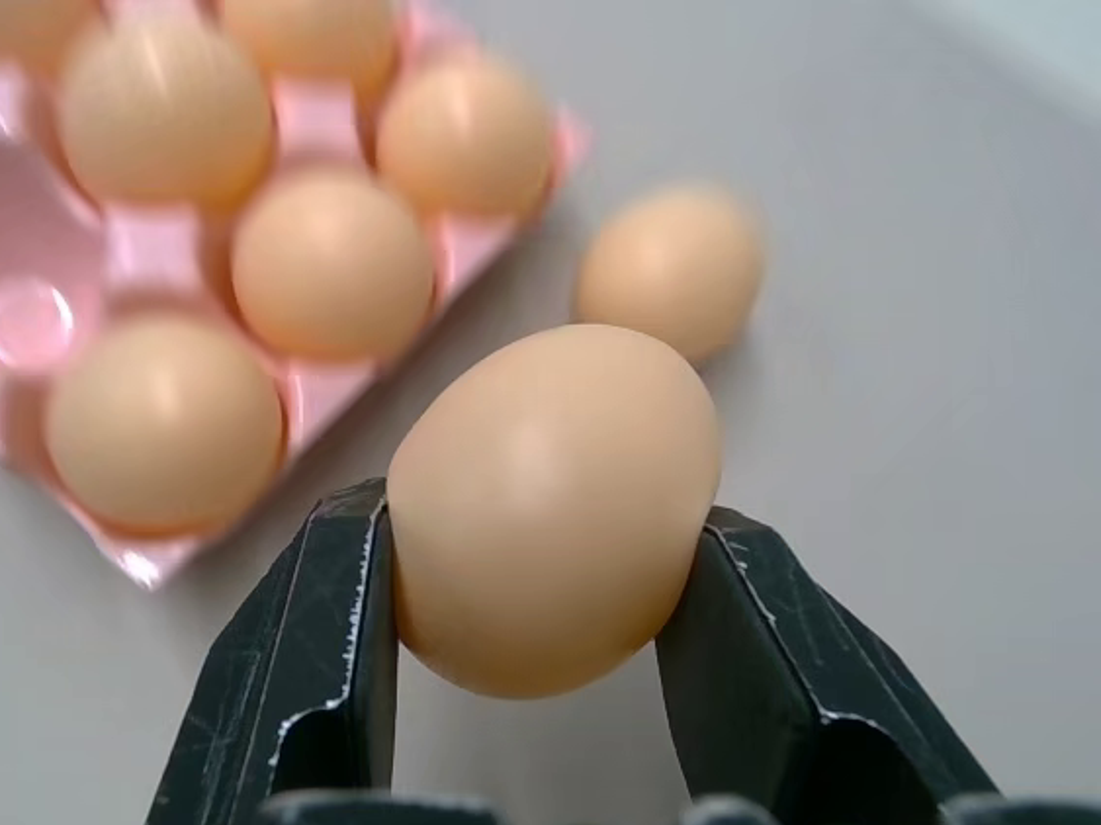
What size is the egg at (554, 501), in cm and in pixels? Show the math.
Actual size ≈ 4.2 cm
Edge pixels: (554, 331), (554, 693)
Size in the image = 693 - 331 = 362 px
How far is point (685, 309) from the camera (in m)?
0.167
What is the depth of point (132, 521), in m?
0.133
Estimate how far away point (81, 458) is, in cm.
12.9
